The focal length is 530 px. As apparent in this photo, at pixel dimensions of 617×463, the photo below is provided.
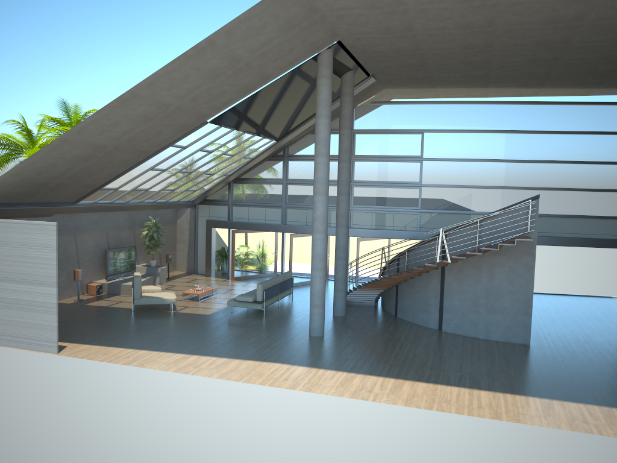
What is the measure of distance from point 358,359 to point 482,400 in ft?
9.53

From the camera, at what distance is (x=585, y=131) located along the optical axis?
57.6 feet

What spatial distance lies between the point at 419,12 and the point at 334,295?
26.2 ft

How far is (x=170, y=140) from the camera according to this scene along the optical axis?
45.2 ft

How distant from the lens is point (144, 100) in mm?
10963

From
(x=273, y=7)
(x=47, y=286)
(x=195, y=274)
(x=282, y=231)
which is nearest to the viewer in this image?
(x=273, y=7)

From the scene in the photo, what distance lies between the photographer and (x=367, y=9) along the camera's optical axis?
1041 cm

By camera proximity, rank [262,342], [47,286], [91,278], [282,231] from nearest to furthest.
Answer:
[47,286] → [262,342] → [91,278] → [282,231]

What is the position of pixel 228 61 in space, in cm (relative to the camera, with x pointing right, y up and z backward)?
(-165, 348, -1097)

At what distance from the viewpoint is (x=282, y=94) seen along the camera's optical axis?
14.2 meters

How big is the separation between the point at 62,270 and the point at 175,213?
6529mm

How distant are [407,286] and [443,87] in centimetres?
716

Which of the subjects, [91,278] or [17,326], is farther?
[91,278]

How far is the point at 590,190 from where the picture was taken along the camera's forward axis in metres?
17.6

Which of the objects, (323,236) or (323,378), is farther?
(323,236)

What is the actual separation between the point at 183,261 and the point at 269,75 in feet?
38.8

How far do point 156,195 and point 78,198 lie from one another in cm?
342

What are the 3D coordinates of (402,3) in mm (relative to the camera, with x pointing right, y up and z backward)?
(1773, 4277, -10047)

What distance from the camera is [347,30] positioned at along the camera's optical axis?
38.7 ft

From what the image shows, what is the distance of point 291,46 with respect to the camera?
11676 millimetres

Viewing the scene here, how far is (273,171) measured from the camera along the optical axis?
66.1ft

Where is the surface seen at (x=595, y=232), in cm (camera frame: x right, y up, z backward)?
(950, -3, -1772)
